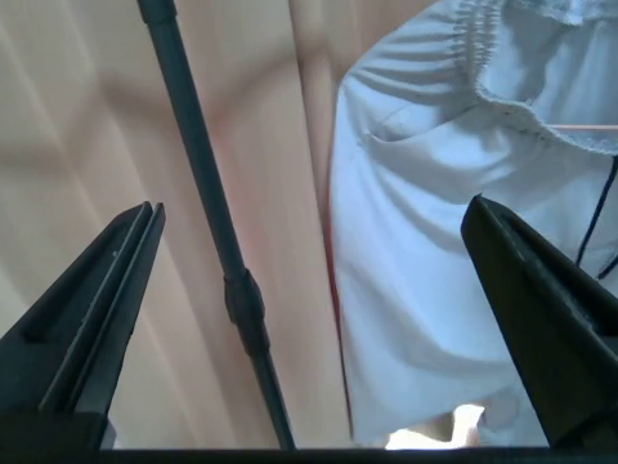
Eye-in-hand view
| point x=581, y=53 z-depth | 32cm |
| point x=242, y=429 camera depth | 73cm |
| farther item, point x=486, y=102 vs point x=462, y=338 | point x=462, y=338 |
| depth excess of point x=237, y=77 over point x=439, y=98 | 6cm |
| point x=53, y=71–point x=242, y=429 distance | 63cm |
| 3D dist point x=237, y=77 to point x=486, y=102 | 23cm |
| point x=439, y=98 → point x=581, y=53 length | 10cm |
